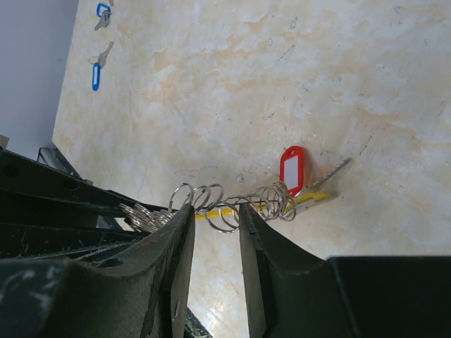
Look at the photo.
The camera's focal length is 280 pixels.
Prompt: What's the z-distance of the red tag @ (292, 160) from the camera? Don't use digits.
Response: twenty-two centimetres

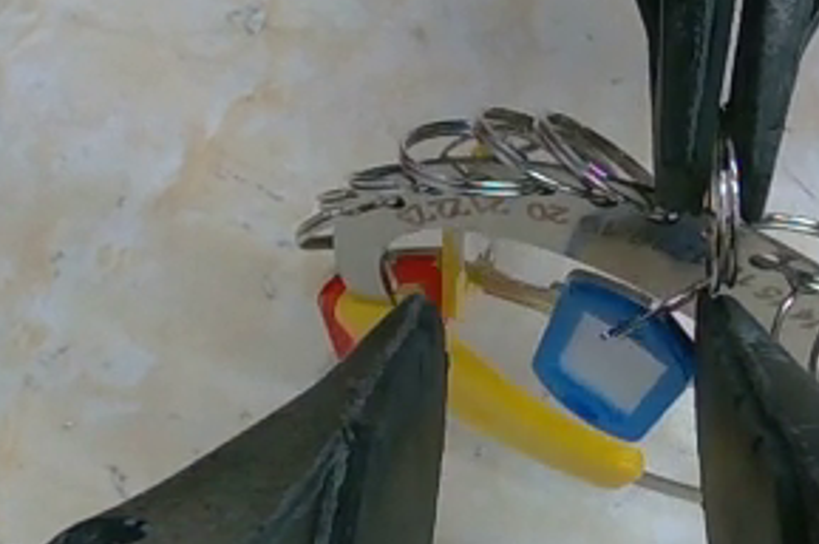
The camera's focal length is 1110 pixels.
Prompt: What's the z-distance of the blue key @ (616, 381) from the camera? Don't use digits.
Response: sixteen centimetres

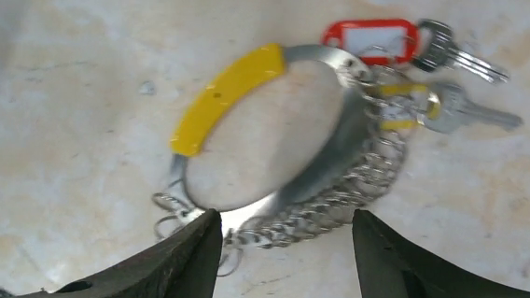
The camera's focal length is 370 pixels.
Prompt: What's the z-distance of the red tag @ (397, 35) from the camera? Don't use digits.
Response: nineteen centimetres

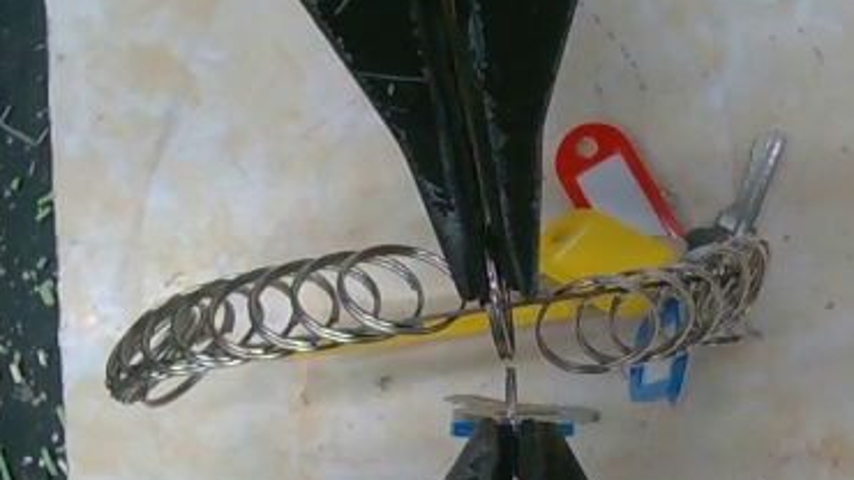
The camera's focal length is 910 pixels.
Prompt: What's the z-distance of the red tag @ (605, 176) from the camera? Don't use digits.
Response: twenty-five centimetres

